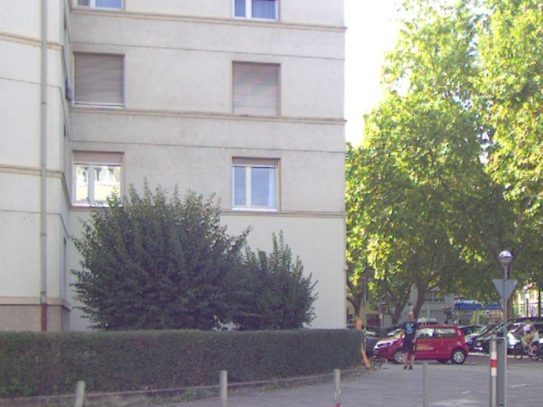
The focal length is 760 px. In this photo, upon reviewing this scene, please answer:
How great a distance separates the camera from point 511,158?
3303 centimetres

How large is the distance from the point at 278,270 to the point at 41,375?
362 inches

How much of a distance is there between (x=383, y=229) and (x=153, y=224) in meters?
38.0

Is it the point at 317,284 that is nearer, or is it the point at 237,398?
the point at 237,398

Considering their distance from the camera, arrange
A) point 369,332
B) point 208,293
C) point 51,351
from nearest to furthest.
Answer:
point 51,351 → point 208,293 → point 369,332

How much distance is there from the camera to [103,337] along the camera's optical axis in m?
11.9

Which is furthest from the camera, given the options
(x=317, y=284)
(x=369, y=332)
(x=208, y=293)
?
(x=369, y=332)

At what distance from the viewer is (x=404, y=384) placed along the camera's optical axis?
48.6 ft

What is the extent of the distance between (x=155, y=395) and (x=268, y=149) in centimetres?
1411

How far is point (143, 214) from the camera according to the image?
1488 cm

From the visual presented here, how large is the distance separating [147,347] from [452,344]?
760 inches

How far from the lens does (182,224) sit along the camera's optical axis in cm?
1617

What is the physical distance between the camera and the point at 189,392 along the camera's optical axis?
12.7 m

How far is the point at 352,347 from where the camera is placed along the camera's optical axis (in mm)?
20009

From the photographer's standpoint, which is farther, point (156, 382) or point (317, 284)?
point (317, 284)

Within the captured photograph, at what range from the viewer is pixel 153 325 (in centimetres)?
1272

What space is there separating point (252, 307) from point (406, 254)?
48.0 metres

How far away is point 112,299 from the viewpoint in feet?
49.1

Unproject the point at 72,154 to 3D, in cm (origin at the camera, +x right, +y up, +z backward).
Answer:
(-627, 148, -2388)

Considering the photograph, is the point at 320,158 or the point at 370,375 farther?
the point at 320,158

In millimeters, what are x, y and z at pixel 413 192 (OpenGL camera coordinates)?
(7951, 565, -43356)

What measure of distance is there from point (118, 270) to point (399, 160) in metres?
34.2

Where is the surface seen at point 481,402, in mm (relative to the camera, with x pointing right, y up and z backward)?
(3393, -3085, -12116)
